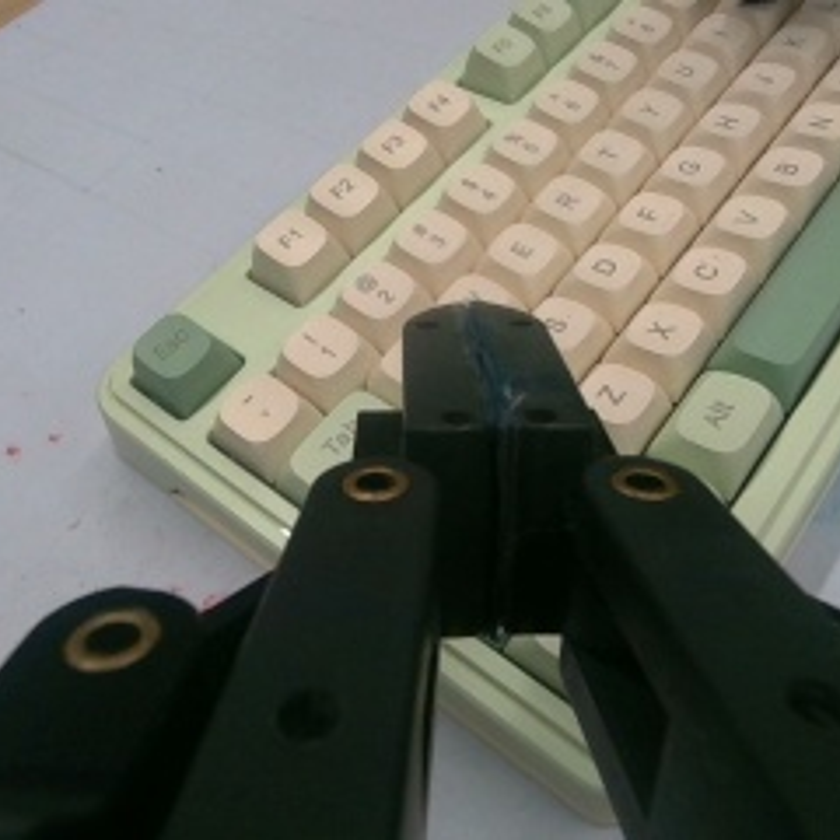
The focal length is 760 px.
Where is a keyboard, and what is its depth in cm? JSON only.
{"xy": [691, 176], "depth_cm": 17.7}
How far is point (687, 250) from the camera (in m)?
0.173
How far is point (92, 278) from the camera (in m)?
0.244
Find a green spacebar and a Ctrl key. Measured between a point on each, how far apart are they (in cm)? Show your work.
Green spacebar: at (778, 341), depth ≈ 15.0 cm
Ctrl key: at (187, 362), depth ≈ 16.2 cm
Difference across the image ≈ 12.1 cm
Depth difference = 16.2 - 15.0 = 1.2 cm
Distance = √(difference across the image² + depth difference²) = √(12.1² + 1.2²) = 12.2 cm
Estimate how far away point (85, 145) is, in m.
0.291
